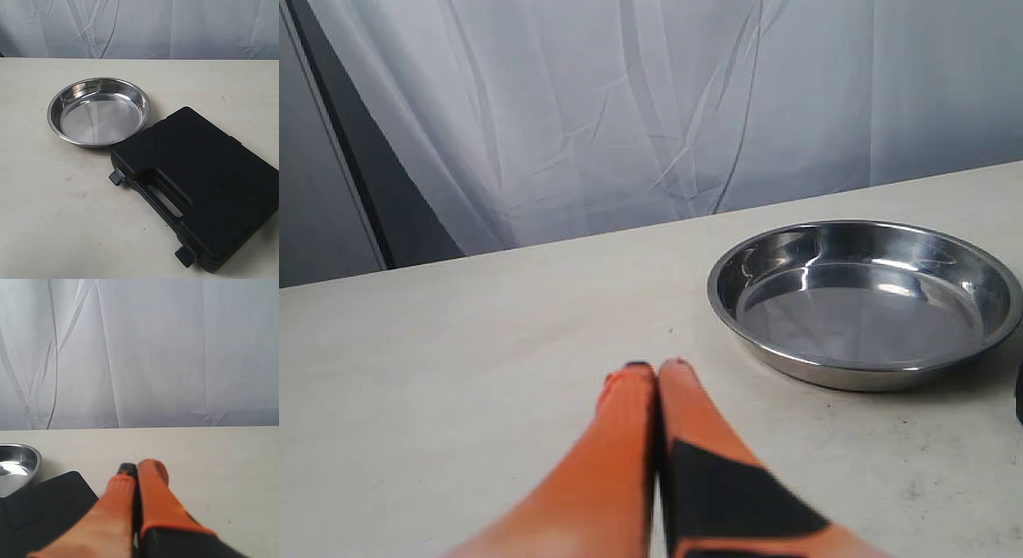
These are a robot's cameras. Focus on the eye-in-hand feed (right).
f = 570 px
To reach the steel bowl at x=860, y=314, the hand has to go right.
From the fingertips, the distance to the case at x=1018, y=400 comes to 357 millimeters.
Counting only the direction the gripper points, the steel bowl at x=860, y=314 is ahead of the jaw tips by 349 millimeters.
